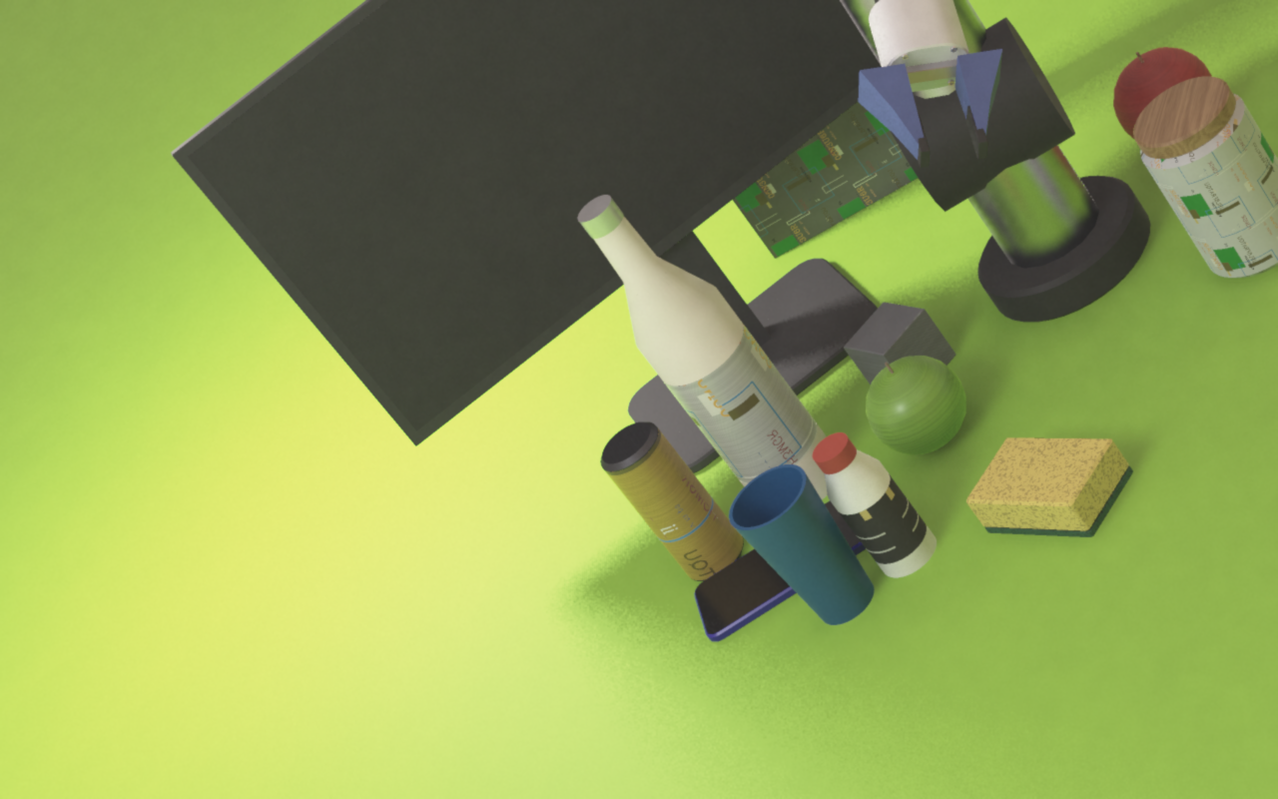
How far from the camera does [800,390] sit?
2.42 meters

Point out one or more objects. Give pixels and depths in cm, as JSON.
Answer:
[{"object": "monitor", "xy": [494, 163], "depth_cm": 234.9}, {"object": "jar", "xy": [1214, 174], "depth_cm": 211.3}]

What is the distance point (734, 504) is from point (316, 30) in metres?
1.81

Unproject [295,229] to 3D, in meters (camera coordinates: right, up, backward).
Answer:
(-0.275, 0.136, -2.320)

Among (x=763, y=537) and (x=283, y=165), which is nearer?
(x=763, y=537)

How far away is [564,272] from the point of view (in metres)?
2.40

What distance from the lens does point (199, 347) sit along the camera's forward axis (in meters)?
3.23

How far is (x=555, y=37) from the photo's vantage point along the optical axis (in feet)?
7.63

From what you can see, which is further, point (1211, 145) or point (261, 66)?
point (261, 66)

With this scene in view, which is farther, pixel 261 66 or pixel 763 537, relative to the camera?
pixel 261 66

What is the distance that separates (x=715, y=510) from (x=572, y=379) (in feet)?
1.41

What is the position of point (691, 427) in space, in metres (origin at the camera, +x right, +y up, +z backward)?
(0.044, -0.024, -2.459)

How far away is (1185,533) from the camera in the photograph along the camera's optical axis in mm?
1992

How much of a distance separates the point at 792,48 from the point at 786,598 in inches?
18.77

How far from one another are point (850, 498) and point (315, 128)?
1.752ft

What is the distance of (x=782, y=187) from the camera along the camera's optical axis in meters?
2.58

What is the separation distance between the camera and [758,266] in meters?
2.62

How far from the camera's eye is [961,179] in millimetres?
2222
